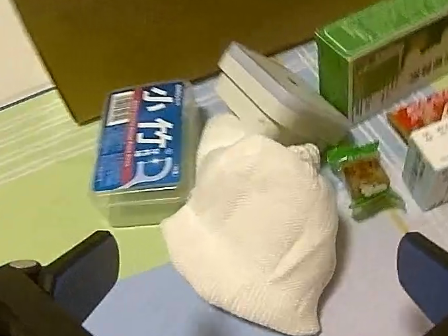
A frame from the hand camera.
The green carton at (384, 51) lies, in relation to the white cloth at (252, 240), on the right side of it in the image.
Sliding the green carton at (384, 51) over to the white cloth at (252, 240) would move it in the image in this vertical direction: down.
